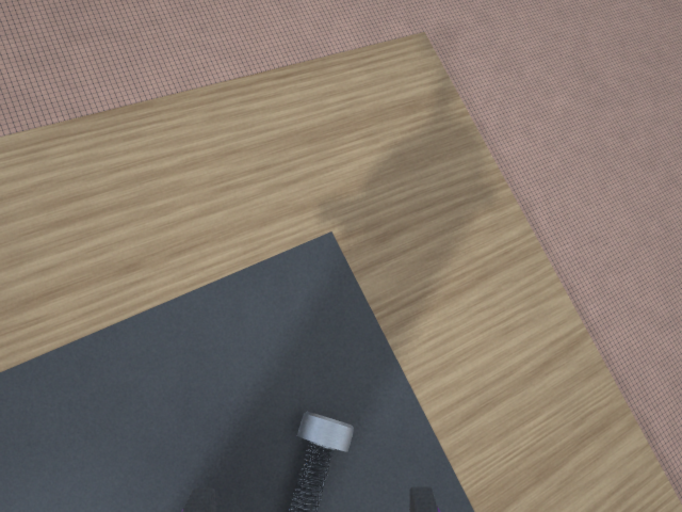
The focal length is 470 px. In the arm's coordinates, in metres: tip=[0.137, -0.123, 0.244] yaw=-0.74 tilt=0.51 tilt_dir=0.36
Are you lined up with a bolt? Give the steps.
Bolt: at (317, 463)
Going straight down, the gripper lands at: (259, 436)
Gap right in the picture ≈ 0.038 m
Gap up in the picture ≈ -0.017 m
Picture right, in the arm's axes = (cos(yaw), sin(yaw)) = (cos(-0.74), sin(-0.74)) = (0.738, -0.674)
Picture up, in the arm's axes = (-sin(yaw), cos(yaw)) = (0.674, 0.738)
Move = gap right * picture right + gap up * picture up = 0.038 * (0.738, -0.674) + (-0.017) * (0.674, 0.738) = (0.017, -0.038) m
Target = tip + move = (0.137, -0.123) + (0.017, -0.038) = (0.154, -0.161) m
Length of the move = sqrt(0.017^2 + (-0.038)^2) = 0.042 m
Lined up (within 0.02 m)? 0.042 >= 0.02, so no
